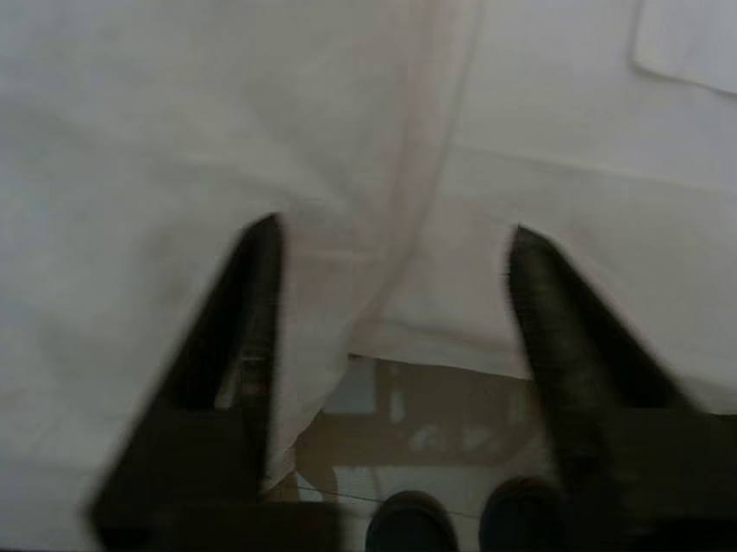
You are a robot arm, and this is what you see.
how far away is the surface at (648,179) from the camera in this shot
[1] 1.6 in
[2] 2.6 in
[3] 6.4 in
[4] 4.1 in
[3] 6.4 in

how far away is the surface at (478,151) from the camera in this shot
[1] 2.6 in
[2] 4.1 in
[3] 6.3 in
[3] 6.3 in

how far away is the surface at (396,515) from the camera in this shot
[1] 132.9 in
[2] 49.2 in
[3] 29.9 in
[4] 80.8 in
[3] 29.9 in

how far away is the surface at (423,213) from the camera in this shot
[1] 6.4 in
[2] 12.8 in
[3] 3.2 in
[1] 6.4 in

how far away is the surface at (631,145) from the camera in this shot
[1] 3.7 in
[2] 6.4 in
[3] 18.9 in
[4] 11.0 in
[2] 6.4 in

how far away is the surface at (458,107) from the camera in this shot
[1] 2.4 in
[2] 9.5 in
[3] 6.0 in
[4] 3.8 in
[3] 6.0 in

